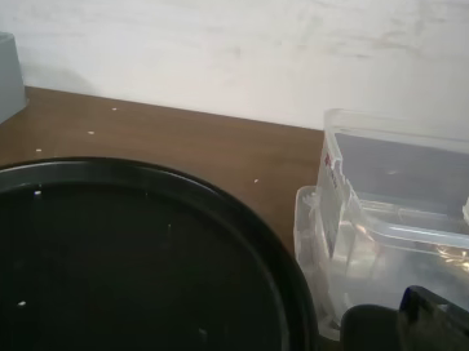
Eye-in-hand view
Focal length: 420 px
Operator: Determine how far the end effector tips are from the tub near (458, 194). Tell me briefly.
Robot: My estimate: 425 millimeters.
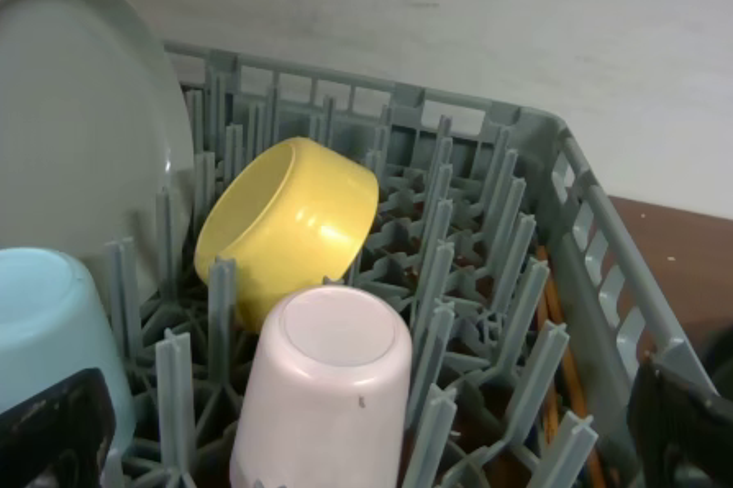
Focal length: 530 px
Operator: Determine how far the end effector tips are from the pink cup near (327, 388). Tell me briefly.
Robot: My estimate: 90 millimeters.
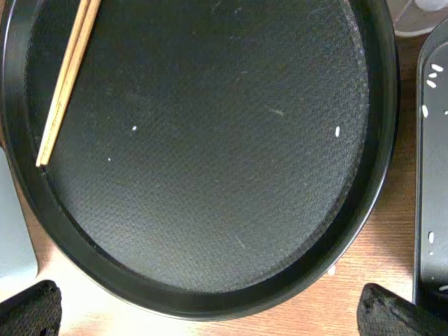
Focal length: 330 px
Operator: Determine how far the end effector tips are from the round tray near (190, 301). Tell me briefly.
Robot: My estimate: 228 millimeters.
